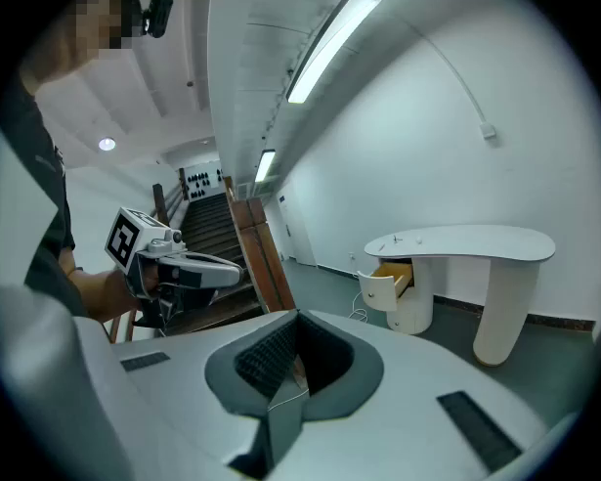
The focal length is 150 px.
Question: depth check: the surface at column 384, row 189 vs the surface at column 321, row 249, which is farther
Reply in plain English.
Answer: The surface at column 321, row 249.

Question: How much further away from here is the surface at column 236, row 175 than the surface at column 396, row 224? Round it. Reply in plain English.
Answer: Something like 1.7 m.

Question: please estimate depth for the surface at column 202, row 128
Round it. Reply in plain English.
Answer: Somewhere near 3.1 m.

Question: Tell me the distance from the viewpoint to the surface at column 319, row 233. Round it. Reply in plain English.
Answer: About 2.8 m.

